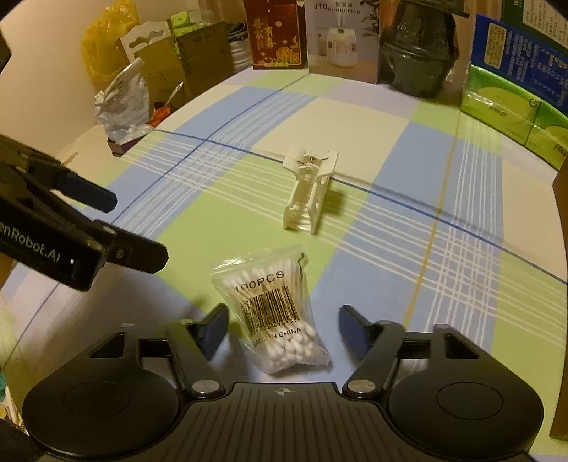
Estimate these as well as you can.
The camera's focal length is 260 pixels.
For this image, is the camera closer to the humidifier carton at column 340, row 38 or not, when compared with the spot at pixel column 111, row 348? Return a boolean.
false
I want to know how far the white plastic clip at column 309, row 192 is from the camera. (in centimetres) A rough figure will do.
Looks like 21 cm.
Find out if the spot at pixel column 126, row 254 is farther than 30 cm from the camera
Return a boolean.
false
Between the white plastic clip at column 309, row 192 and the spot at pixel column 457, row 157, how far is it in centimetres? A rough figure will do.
Roughly 21 cm.
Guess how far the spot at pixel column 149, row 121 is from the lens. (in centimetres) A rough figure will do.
It's roughly 87 cm from the lens.
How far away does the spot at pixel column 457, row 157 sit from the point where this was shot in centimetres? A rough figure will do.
Around 26 cm.
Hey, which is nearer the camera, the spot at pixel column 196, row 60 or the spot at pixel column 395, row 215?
The spot at pixel column 395, row 215 is closest.
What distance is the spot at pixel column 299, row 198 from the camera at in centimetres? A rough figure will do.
Close to 21 cm.
